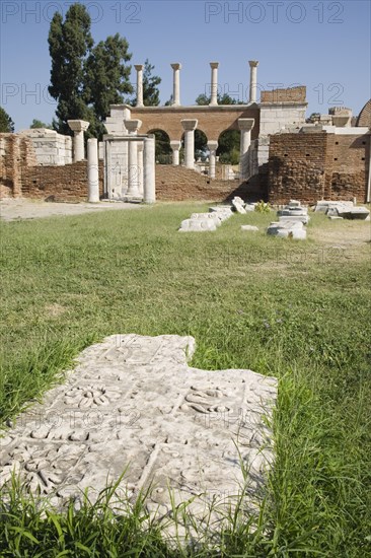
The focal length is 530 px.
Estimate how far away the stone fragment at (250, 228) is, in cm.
1033.2
